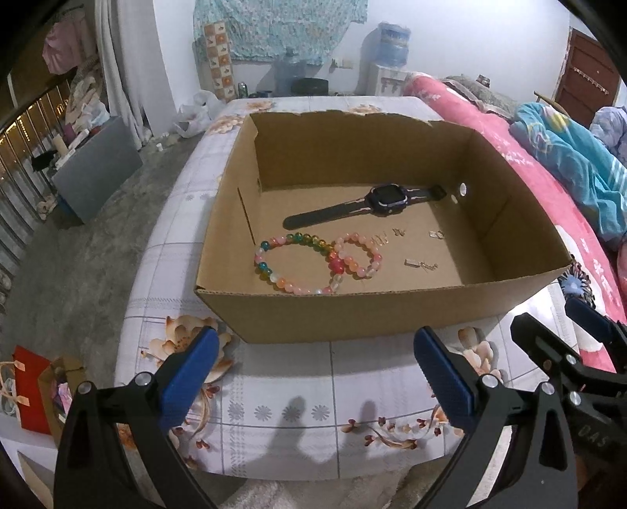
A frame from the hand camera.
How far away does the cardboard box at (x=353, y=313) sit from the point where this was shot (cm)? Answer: Around 13.9 centimeters.
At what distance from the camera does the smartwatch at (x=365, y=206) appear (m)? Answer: About 0.284 meters from the camera.
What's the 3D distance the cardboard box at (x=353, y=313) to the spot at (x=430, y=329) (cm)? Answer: Around 5.1 centimeters, point to point.
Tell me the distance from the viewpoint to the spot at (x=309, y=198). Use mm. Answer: Estimated at 298 millimeters.
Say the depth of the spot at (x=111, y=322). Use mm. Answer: Approximately 650 millimeters.
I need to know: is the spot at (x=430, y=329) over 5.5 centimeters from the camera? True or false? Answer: true
